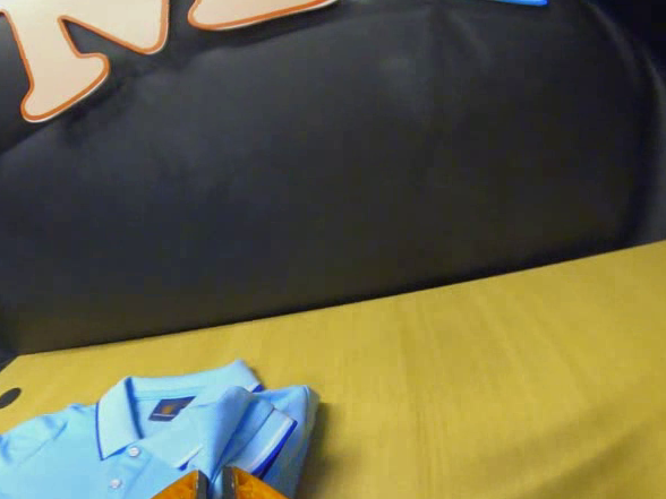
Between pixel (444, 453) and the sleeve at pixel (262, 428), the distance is 4.7 inches.
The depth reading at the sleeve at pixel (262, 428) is 6.0 inches.
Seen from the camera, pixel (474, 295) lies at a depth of 14.0 inches.
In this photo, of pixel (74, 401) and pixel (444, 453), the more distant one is pixel (74, 401).
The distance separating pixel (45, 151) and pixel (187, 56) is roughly 7.8 inches.
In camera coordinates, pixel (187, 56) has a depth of 11.4 inches.
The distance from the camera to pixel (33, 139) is 11.4 inches.
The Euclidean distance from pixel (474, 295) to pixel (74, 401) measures 18.2 inches.
